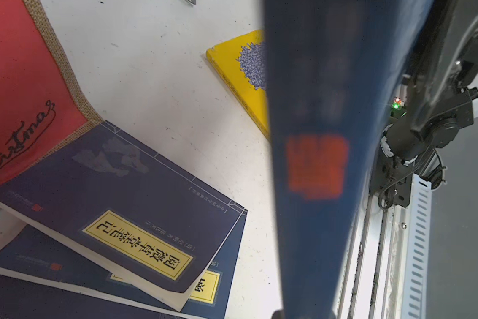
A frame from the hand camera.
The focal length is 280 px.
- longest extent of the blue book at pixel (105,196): 7.7 inches
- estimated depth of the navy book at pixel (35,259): 9.5 inches
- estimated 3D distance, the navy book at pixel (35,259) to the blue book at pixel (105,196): 2.9 inches
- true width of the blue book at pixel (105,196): 5.0 inches
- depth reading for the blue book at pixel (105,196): 11.3 inches
